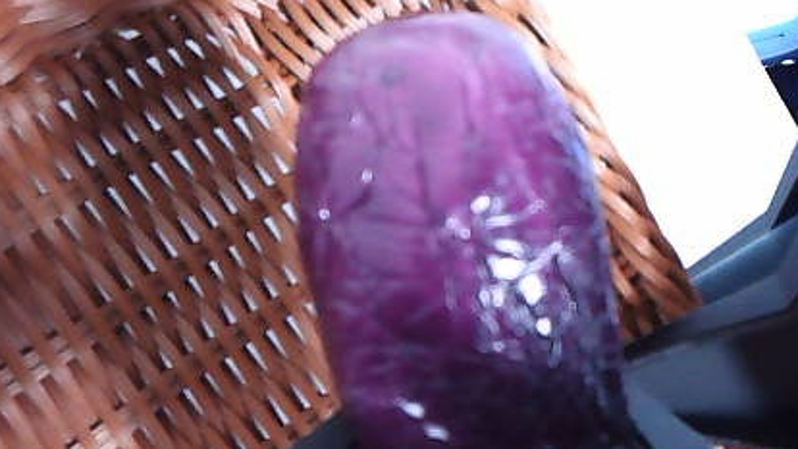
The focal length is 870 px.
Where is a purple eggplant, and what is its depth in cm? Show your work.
Location: (457, 253)
Edges: (338, 383), (619, 336)
Size in pixels = sqrt((619 - 338)**2 + (383 - 336)**2) = 285 px
Real size ~ 2.9 cm
Distance = focal length * real size / size in pixels = 870 * 2.9 / 285 = 8.9 cm
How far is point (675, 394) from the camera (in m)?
0.177
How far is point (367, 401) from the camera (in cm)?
8.8
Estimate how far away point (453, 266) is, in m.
0.082
